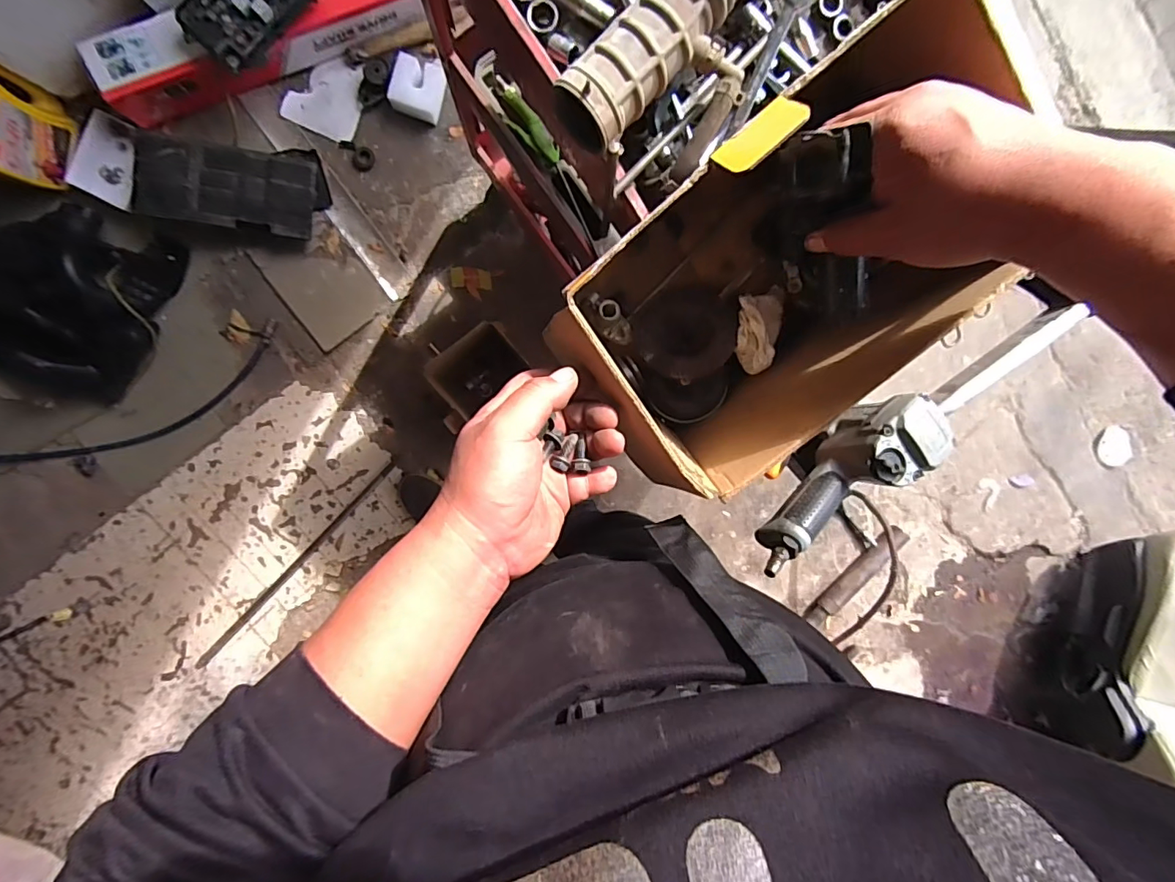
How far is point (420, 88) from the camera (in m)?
1.182
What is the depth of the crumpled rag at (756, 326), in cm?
48.3
